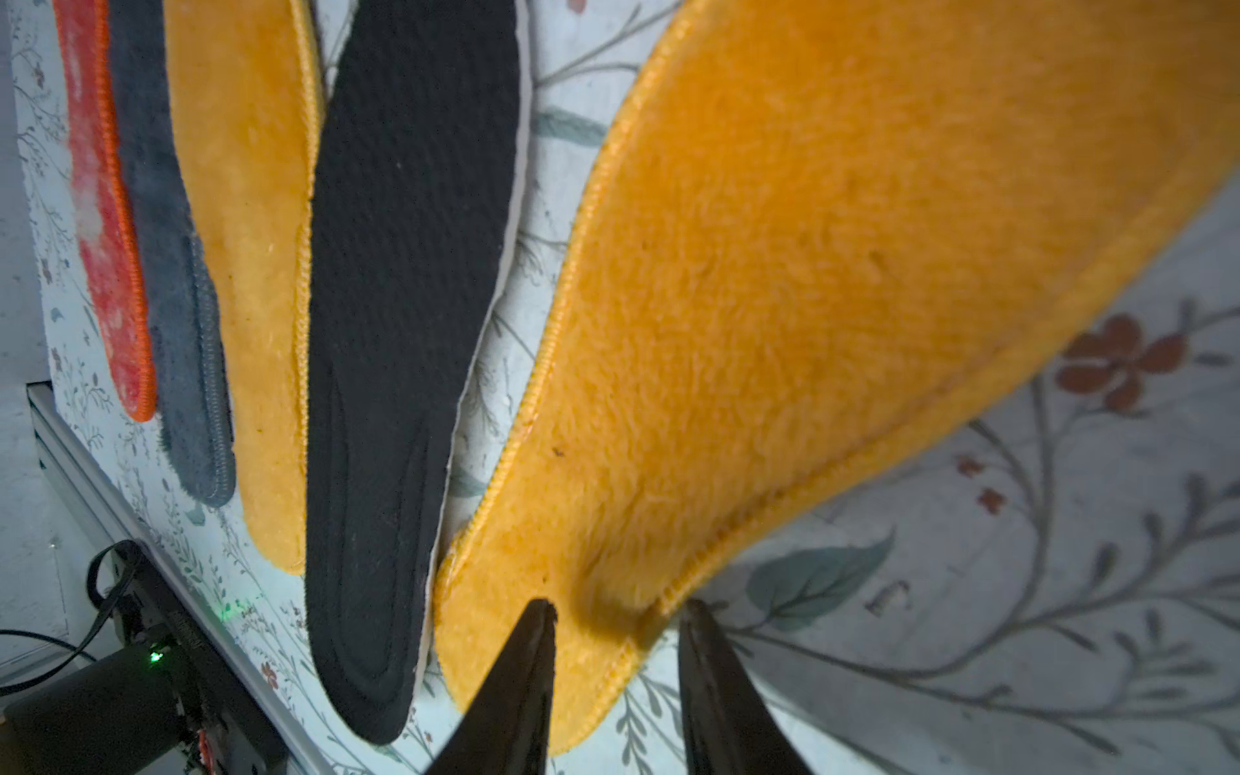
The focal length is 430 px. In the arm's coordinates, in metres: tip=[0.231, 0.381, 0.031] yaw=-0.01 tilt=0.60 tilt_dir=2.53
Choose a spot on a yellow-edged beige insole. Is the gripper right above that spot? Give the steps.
Yellow-edged beige insole: pixel (885, 186)
Where the gripper would land: (633, 606)
Error right in the picture ≈ 0.044 m
Error up in the picture ≈ 0.081 m
Picture right, in the arm's axes = (cos(yaw), sin(yaw)) = (cos(-0.01), sin(-0.01)) = (1.000, -0.010)
Picture up, in the arm's axes = (-sin(yaw), cos(yaw)) = (0.010, 1.000)
Move = error right × picture right + error up × picture up = 0.044 × (1.000, -0.010) + 0.081 × (0.010, 1.000) = (0.045, 0.081) m
New position = tip + move = (0.231, 0.381) + (0.045, 0.081) = (0.276, 0.462) m
Length of the move = √(0.045² + 0.081²) = 0.093 m
Lined up (within 0.02 m)? 0.093 ≥ 0.02, so no
